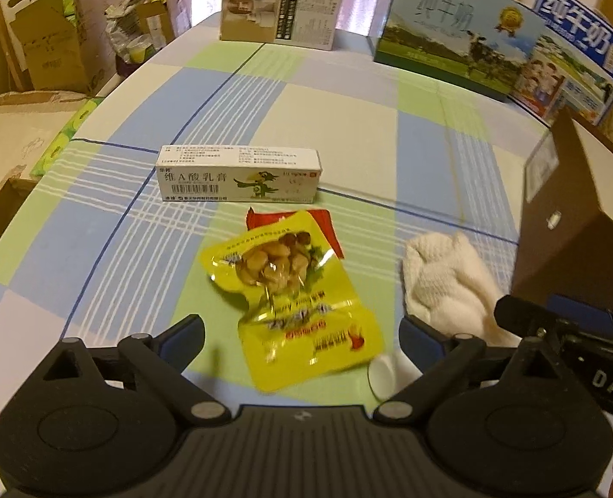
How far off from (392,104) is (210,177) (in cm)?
27.6

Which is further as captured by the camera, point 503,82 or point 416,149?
point 503,82

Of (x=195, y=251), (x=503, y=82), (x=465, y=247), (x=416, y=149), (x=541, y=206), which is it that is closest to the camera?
(x=465, y=247)

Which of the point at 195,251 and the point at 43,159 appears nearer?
the point at 195,251

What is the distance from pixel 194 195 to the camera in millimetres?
244

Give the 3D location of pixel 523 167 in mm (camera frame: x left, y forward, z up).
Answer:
(-309, 370, 114)

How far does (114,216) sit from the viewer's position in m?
0.227

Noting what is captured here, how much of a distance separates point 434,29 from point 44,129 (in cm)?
99.7

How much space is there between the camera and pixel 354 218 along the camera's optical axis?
0.265 metres

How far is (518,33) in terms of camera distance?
0.360 meters

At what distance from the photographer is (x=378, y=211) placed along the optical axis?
10.81 inches

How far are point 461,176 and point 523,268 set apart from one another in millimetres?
132

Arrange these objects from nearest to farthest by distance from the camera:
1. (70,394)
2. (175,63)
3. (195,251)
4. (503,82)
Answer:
(70,394)
(195,251)
(175,63)
(503,82)

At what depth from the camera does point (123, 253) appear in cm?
21.1

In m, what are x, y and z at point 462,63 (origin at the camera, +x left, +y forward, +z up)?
(-0.268, 0.434, 0.314)

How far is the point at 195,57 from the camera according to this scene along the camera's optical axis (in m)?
0.383

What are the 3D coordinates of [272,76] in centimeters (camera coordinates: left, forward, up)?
(4.4, 37.7, 22.6)

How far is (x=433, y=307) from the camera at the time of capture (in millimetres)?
190

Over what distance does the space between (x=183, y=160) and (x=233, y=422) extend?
206mm

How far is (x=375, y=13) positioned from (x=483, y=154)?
0.328m

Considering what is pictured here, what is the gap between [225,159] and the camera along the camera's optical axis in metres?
0.228

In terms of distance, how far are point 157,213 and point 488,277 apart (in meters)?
0.244

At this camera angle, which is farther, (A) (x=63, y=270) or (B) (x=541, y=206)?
(B) (x=541, y=206)
